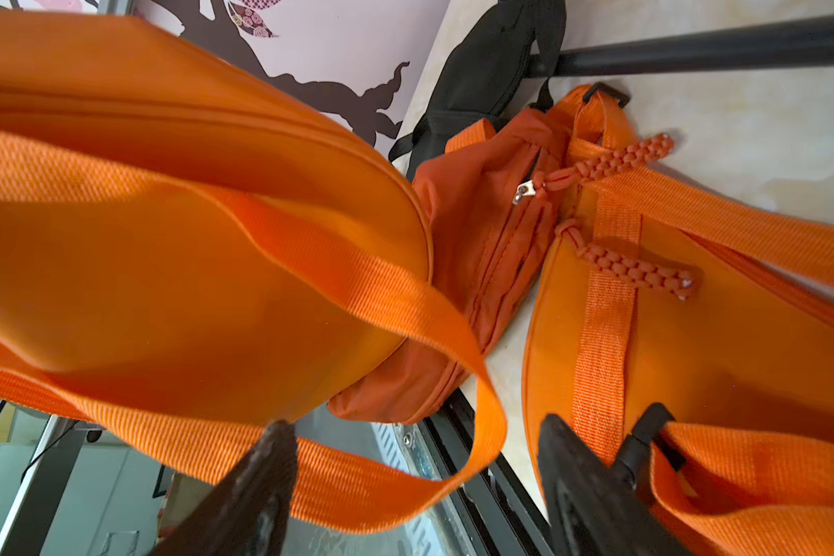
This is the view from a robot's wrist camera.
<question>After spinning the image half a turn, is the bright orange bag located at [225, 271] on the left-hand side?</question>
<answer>no</answer>
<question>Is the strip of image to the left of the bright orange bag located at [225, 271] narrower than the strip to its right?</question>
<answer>yes</answer>
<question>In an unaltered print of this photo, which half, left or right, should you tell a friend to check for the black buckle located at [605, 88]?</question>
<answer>right</answer>
